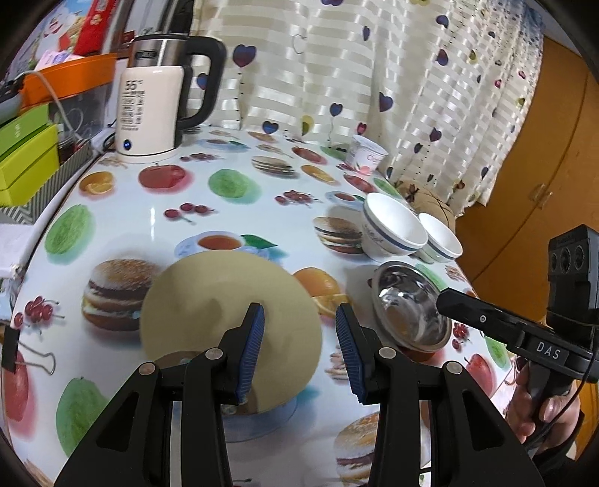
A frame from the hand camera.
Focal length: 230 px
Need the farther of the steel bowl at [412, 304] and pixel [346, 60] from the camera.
Pixel [346, 60]
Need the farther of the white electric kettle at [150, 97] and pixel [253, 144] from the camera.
Pixel [253, 144]
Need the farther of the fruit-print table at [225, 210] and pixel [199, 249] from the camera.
The fruit-print table at [225, 210]
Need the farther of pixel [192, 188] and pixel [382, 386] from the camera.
Pixel [192, 188]
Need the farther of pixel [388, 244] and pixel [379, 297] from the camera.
Pixel [388, 244]
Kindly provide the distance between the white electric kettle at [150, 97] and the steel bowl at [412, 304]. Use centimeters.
50.5 centimetres
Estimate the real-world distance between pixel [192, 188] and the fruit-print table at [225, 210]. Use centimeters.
7.2 centimetres
